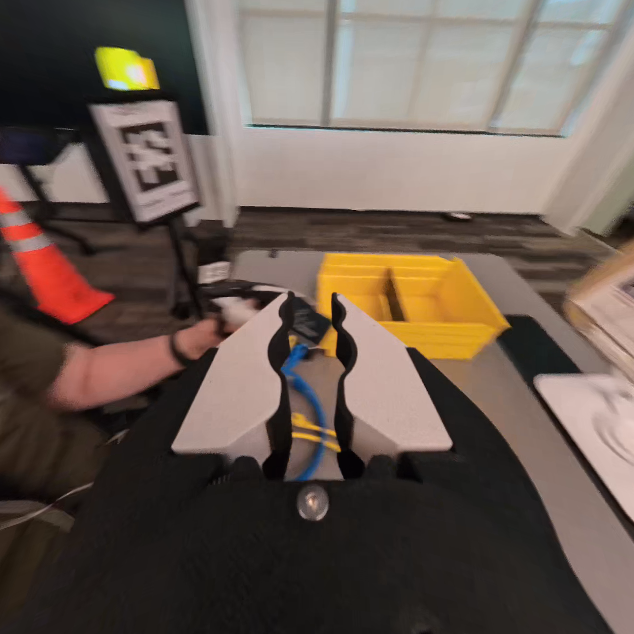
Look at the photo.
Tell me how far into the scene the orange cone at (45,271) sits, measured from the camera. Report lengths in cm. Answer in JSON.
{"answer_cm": 140.3}
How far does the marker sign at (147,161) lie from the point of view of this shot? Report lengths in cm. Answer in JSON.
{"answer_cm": 70.4}
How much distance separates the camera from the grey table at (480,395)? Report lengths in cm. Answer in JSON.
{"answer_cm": 43.9}
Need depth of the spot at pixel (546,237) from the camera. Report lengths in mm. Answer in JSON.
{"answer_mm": 2607}
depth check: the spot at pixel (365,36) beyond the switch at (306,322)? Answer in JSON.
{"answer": true}
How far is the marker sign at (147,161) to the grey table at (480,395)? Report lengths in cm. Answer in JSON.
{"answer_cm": 93.8}
